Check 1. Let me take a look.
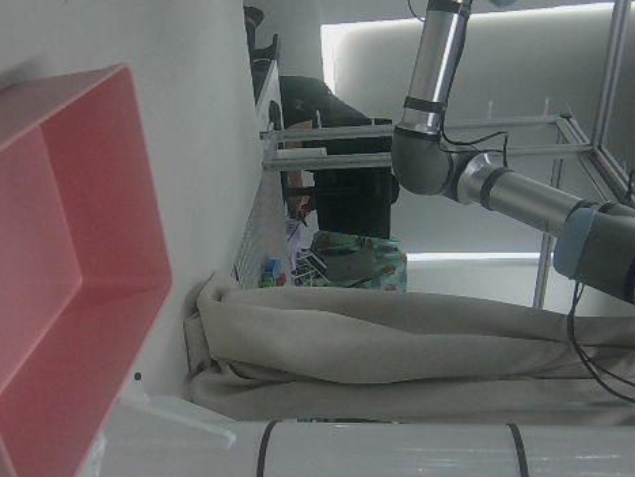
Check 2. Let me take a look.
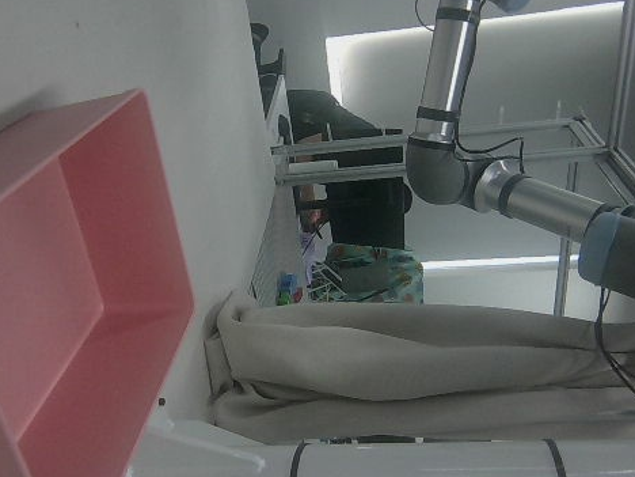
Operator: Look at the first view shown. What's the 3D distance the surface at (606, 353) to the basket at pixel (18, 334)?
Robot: The 3D distance between the surface at (606, 353) and the basket at pixel (18, 334) comes to 915 millimetres.
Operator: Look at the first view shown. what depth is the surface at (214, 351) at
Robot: Along the camera's viewing axis, the surface at (214, 351) is 1023 millimetres out.
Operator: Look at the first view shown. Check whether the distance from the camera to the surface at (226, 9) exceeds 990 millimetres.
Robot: Yes.
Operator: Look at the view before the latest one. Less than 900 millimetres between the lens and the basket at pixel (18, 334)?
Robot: Yes.
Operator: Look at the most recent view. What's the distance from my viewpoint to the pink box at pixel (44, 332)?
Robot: The camera sees the pink box at pixel (44, 332) at a depth of 539 millimetres.
